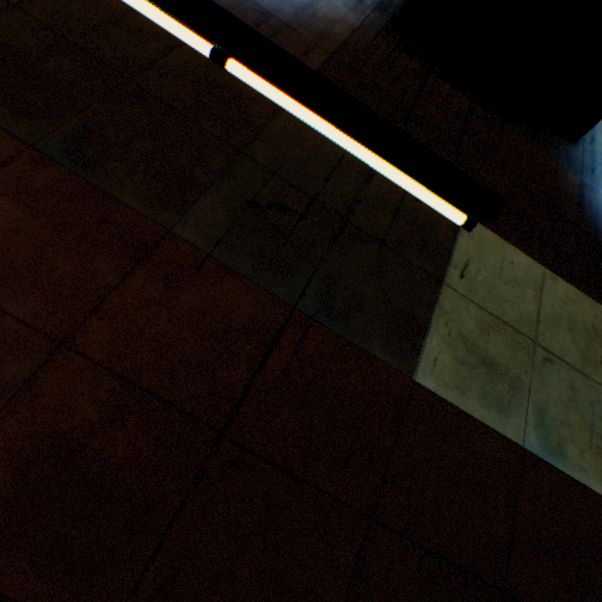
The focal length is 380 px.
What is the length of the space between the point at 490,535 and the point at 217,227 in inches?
164

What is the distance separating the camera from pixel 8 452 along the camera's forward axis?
2.64 m

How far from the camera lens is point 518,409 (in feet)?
14.5

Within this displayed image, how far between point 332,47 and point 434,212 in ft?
11.2

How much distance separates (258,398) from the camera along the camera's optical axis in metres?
3.43

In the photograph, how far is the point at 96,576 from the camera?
2.46 metres

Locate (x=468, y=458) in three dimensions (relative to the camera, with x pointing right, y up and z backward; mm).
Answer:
(1754, -1647, -3875)

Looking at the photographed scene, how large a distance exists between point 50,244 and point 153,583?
2912mm

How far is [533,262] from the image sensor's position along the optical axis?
586cm

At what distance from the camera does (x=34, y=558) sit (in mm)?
2400

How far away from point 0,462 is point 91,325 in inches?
46.2

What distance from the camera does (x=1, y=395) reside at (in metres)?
2.79

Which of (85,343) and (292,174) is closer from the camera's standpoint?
(85,343)

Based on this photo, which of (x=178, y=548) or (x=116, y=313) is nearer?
(x=178, y=548)

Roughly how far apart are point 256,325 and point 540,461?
3526 mm

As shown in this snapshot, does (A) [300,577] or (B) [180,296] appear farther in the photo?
(B) [180,296]

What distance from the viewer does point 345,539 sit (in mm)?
3095

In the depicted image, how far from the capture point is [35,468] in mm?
2637

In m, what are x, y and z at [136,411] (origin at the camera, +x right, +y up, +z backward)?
(-1.33, -0.90, -3.04)

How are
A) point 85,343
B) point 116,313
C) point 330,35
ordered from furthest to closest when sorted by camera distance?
point 330,35, point 116,313, point 85,343

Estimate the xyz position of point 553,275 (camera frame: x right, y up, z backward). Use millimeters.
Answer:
(3853, 376, -5885)

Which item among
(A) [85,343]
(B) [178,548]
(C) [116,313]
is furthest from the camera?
(C) [116,313]

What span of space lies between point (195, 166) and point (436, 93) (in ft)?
16.5
